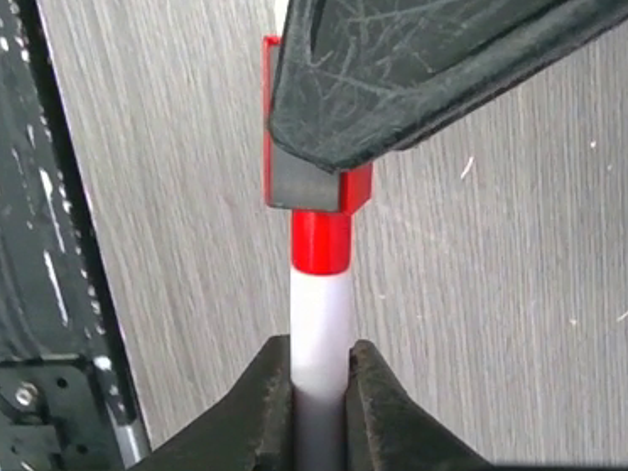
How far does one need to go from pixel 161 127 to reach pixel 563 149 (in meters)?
0.172

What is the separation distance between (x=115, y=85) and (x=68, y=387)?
158 mm

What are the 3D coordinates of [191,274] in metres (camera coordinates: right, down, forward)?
(-0.058, 0.019, 0.350)

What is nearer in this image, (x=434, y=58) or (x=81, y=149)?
(x=434, y=58)

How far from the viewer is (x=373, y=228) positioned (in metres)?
0.324

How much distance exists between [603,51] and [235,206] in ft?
0.547

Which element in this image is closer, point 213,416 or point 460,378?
point 213,416

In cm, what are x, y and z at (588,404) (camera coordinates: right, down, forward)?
(12.7, 7.8, 33.2)

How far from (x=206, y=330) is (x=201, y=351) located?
0.043 feet

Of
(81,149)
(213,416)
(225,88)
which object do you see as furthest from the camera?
(81,149)

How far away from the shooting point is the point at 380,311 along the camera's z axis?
0.337 m

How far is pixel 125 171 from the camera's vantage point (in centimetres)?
33.9

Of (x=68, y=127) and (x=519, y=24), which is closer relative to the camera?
(x=519, y=24)

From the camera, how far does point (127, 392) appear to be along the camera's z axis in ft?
1.262

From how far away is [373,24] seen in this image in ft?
0.275

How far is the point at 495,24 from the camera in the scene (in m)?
0.078

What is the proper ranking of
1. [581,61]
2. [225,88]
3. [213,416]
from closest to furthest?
[213,416] < [581,61] < [225,88]

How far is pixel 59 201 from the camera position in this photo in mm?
350

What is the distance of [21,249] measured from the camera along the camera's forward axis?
36.3 cm

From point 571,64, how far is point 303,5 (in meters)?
0.226

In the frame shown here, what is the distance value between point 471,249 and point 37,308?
0.218 metres

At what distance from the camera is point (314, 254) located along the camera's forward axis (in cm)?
10.6

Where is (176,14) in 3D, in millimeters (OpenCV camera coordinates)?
(-57, -92, 309)
